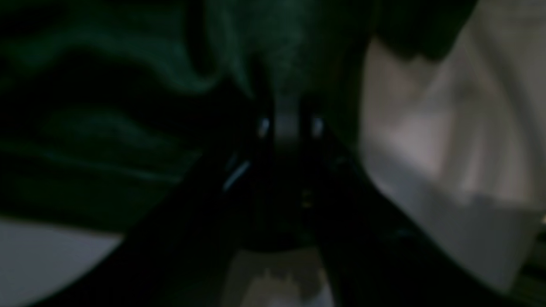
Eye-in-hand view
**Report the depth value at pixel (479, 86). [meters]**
about 0.156 m

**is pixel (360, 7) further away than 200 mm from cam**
no

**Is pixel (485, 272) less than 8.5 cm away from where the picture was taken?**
no

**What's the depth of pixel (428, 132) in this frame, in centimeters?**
about 14.7 cm

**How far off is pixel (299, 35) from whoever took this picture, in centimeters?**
about 12.2 cm

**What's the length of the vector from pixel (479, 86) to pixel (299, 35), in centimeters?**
about 10.1 cm

